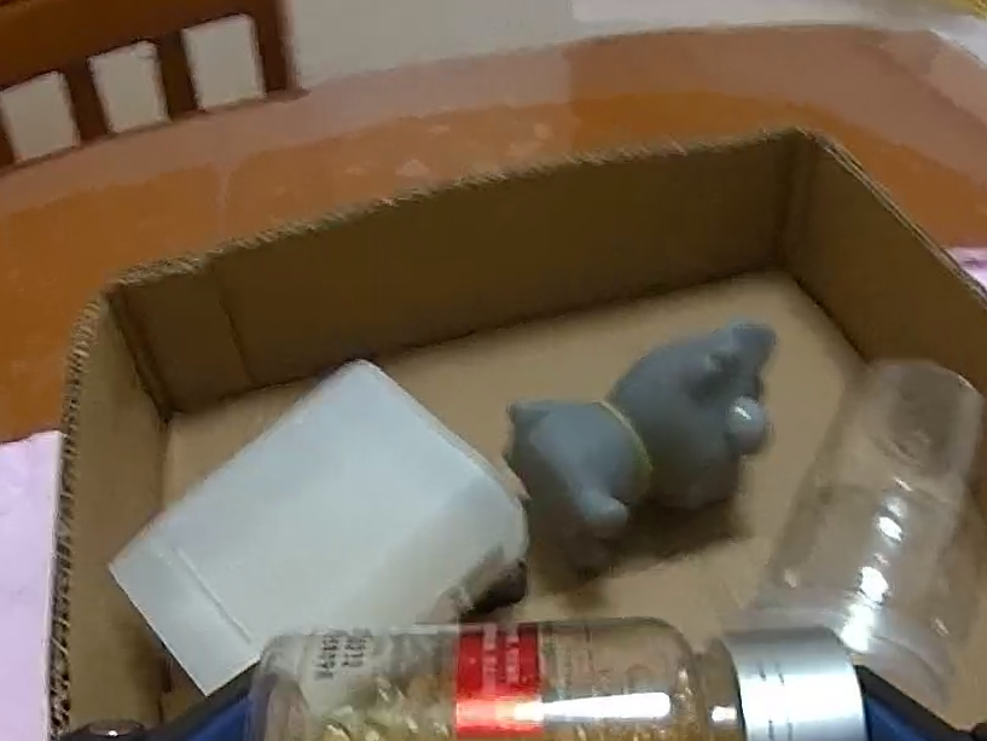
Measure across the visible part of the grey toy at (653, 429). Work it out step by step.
Physical size ≈ 4.1 cm
Endpoints: (629, 368), (685, 509)
Size in the image = sqrt((685 - 629)^2 + (509 - 368)^2) = 152 px
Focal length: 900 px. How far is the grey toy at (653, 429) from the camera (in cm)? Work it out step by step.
Depth = focal length * physical size / size in the image = 900 * 4.1 / 152 = 24.3 cm
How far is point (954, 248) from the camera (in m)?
0.377
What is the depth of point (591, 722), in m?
0.120
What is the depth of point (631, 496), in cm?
22.9
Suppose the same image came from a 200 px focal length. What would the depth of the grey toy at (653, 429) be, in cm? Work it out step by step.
Depth = focal length * physical size / size in the image = 200 * 4.1 / 152 = 5.4 cm
